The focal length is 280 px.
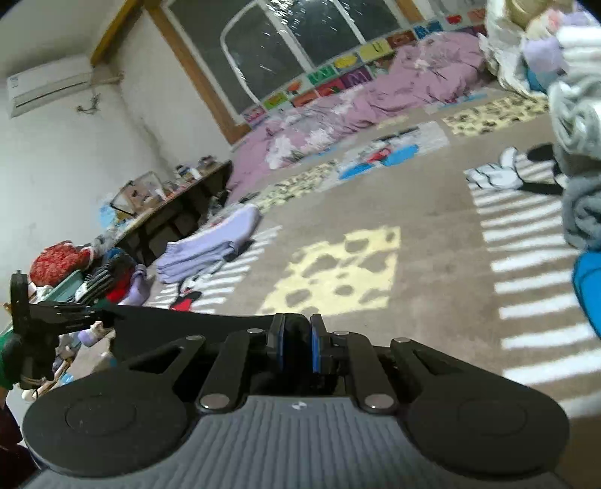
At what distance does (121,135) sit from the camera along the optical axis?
1918 mm

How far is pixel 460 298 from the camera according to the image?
0.16 meters

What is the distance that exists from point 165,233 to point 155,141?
0.88 meters

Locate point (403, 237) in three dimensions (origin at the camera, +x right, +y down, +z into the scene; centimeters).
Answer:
(10.7, -1.6, 26.5)

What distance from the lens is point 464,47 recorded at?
0.80 m

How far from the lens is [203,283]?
1.525ft

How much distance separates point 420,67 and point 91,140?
7.726ft

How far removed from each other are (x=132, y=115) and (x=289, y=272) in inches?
103.33

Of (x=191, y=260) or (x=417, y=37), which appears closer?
(x=191, y=260)

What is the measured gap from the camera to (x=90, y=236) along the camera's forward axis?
5.185 ft

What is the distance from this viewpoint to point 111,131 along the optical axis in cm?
183.4

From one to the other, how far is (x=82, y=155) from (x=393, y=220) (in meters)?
2.32

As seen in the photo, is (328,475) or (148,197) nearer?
(328,475)

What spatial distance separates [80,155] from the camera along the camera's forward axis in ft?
5.17

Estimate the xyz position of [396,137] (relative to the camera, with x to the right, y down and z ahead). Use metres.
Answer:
(0.272, -0.315, 0.683)

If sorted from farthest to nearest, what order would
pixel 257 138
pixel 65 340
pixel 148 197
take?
pixel 148 197, pixel 257 138, pixel 65 340

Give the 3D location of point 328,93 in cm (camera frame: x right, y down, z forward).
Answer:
(18.5, -96.2, 147.4)

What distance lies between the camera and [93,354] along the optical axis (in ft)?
1.52

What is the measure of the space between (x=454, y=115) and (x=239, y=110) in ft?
5.18

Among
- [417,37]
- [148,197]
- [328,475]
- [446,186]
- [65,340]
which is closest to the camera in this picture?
[328,475]

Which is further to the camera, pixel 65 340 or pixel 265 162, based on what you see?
pixel 265 162

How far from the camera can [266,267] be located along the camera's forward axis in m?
0.38

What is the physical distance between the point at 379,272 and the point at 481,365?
5.22 inches
